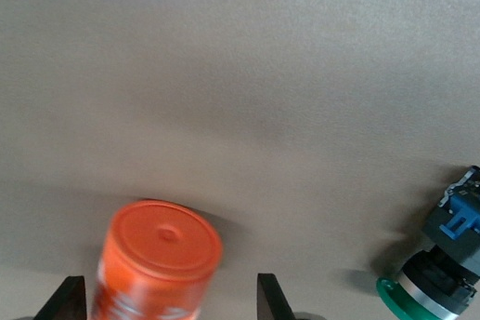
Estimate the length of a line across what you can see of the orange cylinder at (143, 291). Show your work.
Physical size ≈ 3.9 cm
Opposite edges: (97, 279), (198, 307)
Apparent size = √((198 − 97)² + (307 − 279)²) = 105 px
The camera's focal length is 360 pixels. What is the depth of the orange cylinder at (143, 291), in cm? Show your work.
Depth = focal length × physical size ÷ apparent size = 360 × 3.9 ÷ 105 = 13.4 cm
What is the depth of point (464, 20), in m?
0.13
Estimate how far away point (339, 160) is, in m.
0.16
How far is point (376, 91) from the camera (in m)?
0.14
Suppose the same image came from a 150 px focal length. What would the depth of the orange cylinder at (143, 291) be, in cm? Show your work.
Depth = focal length × physical size ÷ apparent size = 150 × 3.9 ÷ 105 = 5.6 cm
